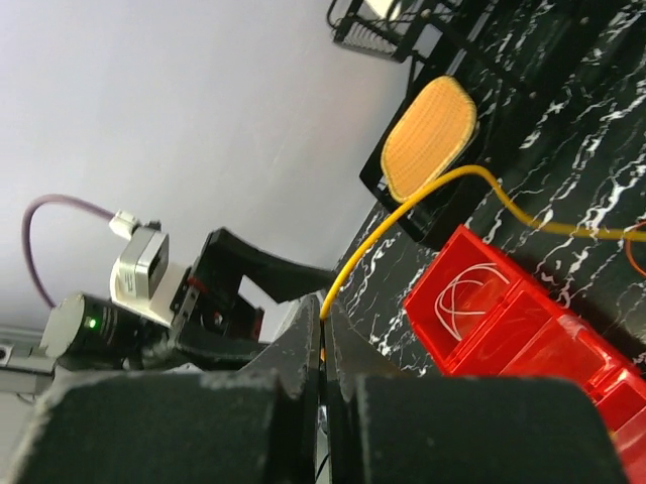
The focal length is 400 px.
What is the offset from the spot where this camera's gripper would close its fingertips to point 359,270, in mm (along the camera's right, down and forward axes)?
(69, 31, 667)

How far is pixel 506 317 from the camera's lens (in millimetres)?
435

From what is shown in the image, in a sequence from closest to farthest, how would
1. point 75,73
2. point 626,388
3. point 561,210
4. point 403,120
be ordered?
1. point 626,388
2. point 561,210
3. point 75,73
4. point 403,120

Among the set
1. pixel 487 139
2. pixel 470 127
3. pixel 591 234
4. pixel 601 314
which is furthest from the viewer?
pixel 470 127

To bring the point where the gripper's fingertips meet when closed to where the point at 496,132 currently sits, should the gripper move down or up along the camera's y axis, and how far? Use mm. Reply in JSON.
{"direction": "up", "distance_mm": 169}

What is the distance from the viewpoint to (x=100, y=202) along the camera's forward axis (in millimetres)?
737

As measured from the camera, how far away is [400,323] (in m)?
0.67

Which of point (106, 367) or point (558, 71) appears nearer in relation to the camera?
point (106, 367)

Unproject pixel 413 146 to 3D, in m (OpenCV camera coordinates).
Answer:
(0.158, -0.183, 0.724)

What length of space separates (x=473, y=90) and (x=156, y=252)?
1.972 ft

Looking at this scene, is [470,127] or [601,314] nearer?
[601,314]

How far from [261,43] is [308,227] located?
380 millimetres

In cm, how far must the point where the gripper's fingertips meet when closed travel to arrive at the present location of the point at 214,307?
22.1

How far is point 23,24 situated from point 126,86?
146 millimetres

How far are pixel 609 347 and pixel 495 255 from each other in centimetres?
14.3

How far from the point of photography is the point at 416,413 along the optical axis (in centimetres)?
3.5

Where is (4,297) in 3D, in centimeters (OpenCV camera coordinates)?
(-64.9, 10.4, 78.7)

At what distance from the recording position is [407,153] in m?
0.73

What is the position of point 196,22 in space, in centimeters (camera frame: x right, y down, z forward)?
(-20.9, -35.7, 62.5)

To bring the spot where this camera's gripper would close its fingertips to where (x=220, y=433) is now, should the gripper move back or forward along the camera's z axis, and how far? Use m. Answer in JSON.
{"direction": "back", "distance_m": 0.113}

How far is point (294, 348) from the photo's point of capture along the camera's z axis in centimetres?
9.0

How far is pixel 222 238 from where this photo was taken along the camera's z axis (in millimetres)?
361

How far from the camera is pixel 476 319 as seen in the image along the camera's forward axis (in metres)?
0.54

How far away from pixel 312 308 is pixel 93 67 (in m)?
0.69

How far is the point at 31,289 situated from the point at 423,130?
32.80 inches

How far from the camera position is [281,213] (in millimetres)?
852

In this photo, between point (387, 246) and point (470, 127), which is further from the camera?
point (387, 246)
